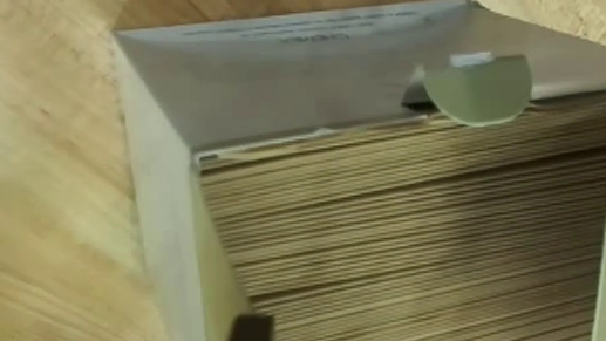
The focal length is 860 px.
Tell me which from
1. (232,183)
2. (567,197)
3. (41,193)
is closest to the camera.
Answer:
(232,183)

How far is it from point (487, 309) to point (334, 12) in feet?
0.52

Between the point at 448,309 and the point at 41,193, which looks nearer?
the point at 448,309

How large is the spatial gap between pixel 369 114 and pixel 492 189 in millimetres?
45

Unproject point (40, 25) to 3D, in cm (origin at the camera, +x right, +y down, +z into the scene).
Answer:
(-9.9, -5.4, 34.0)

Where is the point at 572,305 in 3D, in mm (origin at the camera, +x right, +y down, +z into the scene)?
(88, 44, 272)

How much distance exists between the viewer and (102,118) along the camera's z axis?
35.8 centimetres

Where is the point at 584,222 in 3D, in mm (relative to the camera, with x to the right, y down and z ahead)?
(87, 16, 262)

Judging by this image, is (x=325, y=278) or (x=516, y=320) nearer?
(x=325, y=278)

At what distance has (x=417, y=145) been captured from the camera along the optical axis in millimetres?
235

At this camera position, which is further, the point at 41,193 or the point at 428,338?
the point at 41,193

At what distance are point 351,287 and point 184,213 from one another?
52 mm

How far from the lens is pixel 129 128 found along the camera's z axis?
0.34m

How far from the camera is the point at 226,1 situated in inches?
14.10

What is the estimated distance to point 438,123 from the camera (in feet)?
0.77

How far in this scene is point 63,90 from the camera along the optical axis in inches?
13.78

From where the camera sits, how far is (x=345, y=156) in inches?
9.05

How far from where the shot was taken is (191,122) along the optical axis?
235mm

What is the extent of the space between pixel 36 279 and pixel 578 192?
23.1 centimetres

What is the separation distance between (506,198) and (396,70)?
2.29 inches

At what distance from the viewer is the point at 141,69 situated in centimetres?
29.9

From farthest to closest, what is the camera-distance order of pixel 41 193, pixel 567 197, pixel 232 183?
pixel 41 193, pixel 567 197, pixel 232 183

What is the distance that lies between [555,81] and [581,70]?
0.057 feet
